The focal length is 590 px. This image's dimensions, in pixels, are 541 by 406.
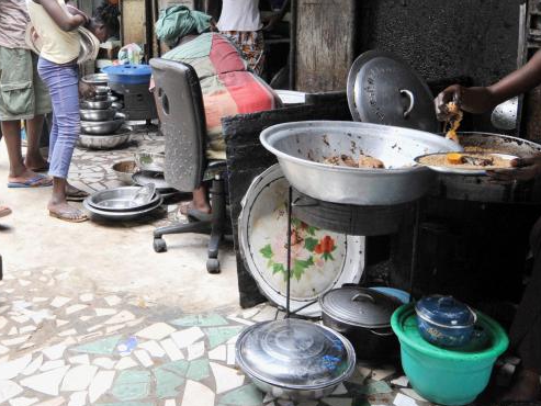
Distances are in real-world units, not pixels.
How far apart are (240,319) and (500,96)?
1.70 metres

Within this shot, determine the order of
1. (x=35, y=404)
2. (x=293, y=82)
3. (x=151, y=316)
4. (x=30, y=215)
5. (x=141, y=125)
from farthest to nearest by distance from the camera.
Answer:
(x=141, y=125)
(x=293, y=82)
(x=30, y=215)
(x=151, y=316)
(x=35, y=404)

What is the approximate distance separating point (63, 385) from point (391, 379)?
141cm

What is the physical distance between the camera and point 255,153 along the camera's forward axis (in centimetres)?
313

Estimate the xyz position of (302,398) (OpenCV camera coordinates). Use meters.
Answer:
(0.11, 0.78, 2.52)

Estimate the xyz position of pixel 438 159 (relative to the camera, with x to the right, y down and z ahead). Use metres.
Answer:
(0.63, -0.18, 2.34)

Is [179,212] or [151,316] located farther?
[179,212]

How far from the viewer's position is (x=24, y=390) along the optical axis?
8.15ft

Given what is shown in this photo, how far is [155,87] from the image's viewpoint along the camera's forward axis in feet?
11.8

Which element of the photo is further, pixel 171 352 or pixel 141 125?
pixel 141 125

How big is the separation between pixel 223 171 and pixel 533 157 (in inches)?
73.4

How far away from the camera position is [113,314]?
3116 mm

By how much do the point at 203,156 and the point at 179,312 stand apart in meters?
0.90

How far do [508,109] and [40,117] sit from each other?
11.5 ft

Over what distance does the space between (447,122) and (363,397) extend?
144cm

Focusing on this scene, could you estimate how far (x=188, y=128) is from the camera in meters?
3.39

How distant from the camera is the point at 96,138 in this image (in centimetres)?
602

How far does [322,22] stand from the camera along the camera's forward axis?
15.5 feet

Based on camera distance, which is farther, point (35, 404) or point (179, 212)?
point (179, 212)

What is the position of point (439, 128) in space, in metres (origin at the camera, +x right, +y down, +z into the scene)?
(0.89, -0.41, 3.27)

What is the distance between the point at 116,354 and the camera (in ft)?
9.01

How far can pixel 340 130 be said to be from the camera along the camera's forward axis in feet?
9.21

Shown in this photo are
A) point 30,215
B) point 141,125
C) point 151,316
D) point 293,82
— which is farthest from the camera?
point 141,125
